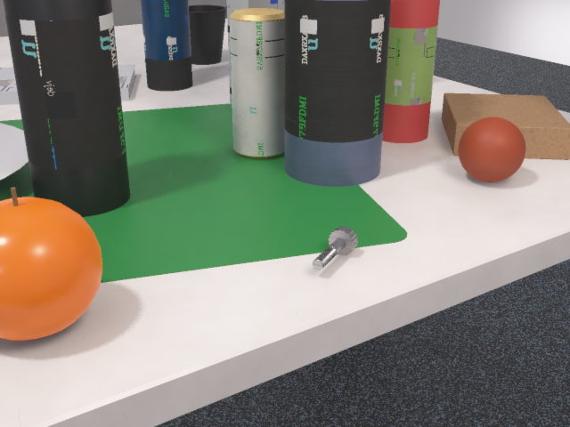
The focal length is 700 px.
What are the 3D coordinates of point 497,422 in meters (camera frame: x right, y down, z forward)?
(0.515, 0.507, 1.690)

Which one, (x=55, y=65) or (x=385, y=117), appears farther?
(x=385, y=117)

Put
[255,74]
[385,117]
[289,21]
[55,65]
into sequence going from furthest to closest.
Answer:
[385,117] > [255,74] > [289,21] > [55,65]

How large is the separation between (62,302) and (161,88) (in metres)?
0.57

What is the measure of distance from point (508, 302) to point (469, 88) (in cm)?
142.2

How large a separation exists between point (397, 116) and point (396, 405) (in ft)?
3.96

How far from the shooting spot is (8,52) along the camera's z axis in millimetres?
1124

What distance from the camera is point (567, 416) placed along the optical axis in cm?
170.8

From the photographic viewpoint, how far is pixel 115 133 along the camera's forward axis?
0.54m

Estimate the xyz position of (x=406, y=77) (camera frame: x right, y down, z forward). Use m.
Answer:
(0.119, -0.133, 0.684)

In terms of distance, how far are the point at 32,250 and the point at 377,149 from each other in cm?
33.7

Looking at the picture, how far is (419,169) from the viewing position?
0.64m

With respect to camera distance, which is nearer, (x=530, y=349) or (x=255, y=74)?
(x=255, y=74)

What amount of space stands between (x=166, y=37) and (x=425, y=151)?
37.7cm

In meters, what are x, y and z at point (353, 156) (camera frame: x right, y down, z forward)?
(0.058, -0.049, 0.593)

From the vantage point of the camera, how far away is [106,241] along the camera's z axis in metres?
0.51

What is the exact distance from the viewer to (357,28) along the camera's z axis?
549 millimetres

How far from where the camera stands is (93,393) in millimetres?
352

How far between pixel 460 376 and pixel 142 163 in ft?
4.66

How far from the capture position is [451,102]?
0.74m

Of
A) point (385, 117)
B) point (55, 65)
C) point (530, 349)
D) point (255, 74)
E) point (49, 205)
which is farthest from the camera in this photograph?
point (530, 349)

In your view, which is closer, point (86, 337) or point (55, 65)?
point (86, 337)

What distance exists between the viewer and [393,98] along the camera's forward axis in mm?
695
